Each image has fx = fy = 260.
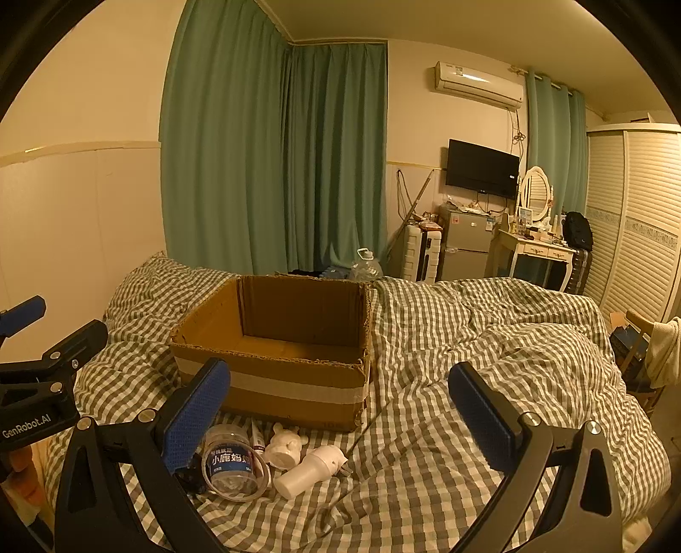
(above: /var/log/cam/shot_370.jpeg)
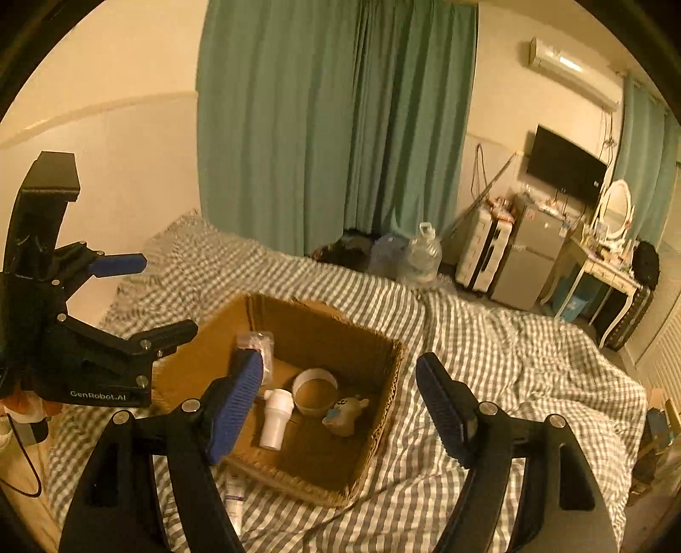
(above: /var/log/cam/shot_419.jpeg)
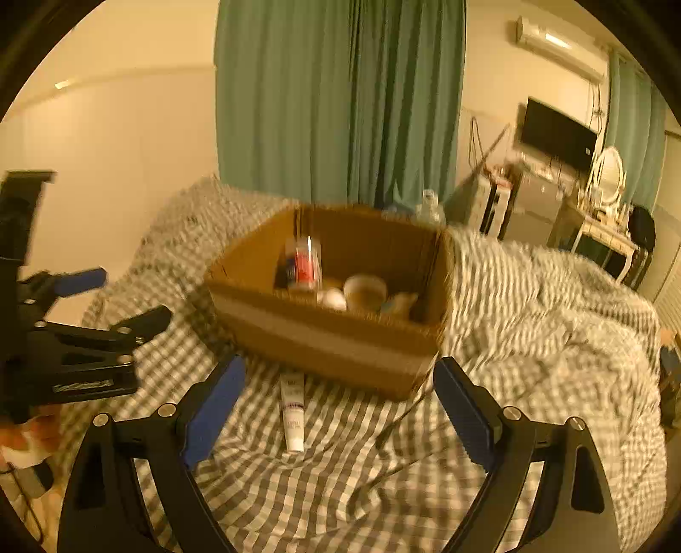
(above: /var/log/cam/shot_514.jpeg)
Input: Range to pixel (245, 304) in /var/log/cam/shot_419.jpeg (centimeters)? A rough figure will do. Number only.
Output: 41
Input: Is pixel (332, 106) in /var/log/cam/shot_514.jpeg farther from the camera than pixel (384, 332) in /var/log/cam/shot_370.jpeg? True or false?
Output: True.
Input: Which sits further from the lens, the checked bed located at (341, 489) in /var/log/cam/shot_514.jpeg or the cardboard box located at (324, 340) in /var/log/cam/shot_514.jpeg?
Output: cardboard box
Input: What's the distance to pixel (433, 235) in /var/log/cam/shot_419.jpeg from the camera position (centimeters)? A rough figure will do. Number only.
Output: 163
